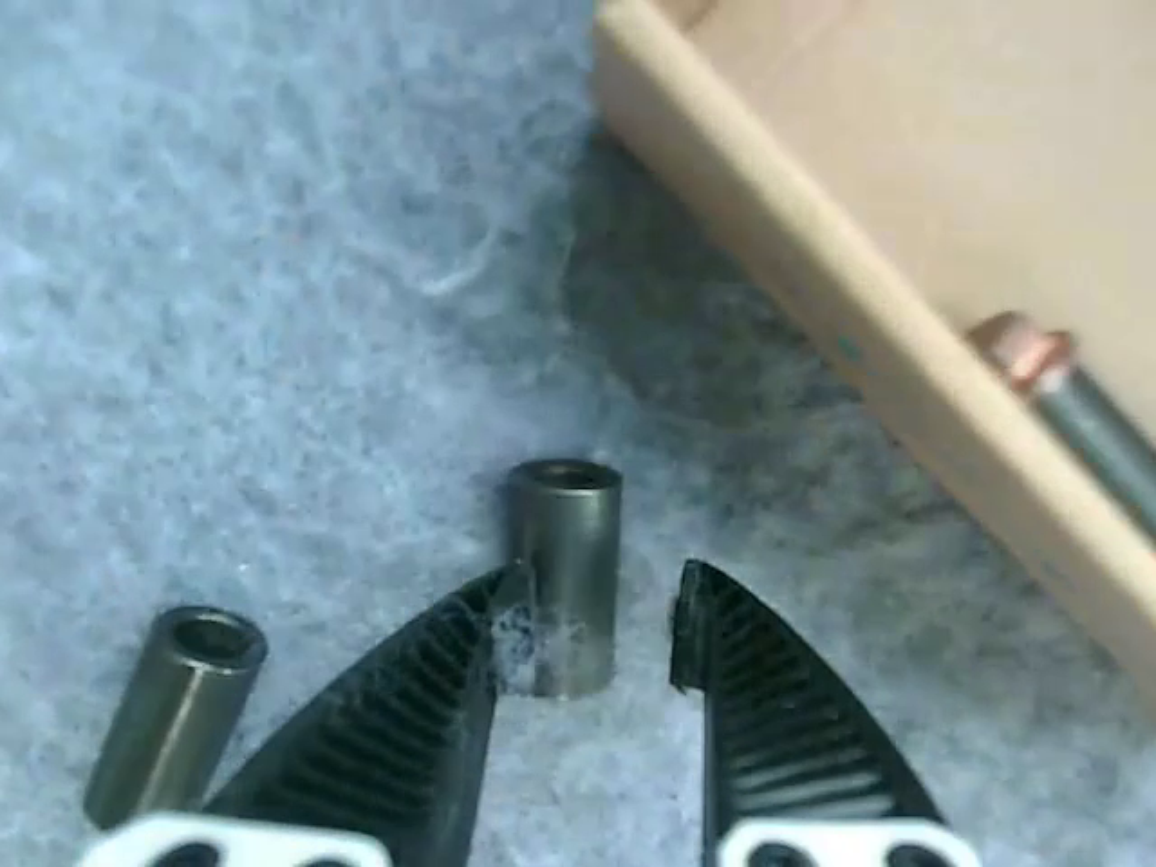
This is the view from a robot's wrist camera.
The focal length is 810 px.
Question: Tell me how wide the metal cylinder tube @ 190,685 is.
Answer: 1.7 centimetres

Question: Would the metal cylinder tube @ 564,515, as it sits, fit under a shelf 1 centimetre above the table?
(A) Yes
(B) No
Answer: (B)

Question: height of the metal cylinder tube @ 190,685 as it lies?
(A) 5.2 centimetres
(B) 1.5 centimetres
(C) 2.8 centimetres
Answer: (B)

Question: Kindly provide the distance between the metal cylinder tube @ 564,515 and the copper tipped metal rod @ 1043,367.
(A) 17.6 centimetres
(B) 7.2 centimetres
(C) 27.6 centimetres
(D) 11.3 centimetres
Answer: (B)

